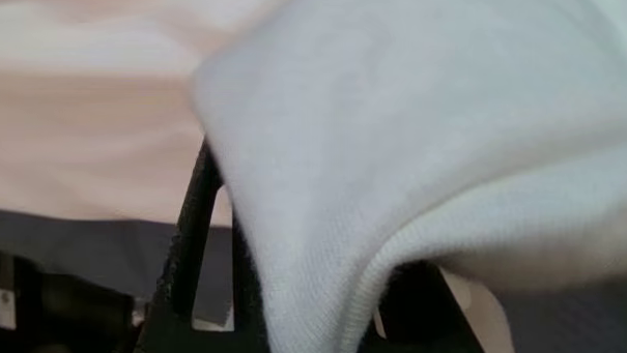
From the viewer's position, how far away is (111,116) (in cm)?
31.2

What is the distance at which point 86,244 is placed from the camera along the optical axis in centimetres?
36.4

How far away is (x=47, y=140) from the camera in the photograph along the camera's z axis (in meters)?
0.331

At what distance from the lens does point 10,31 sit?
30.8cm

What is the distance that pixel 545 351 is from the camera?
0.325 meters

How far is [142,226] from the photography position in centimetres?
34.9

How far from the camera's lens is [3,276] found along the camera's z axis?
965 mm
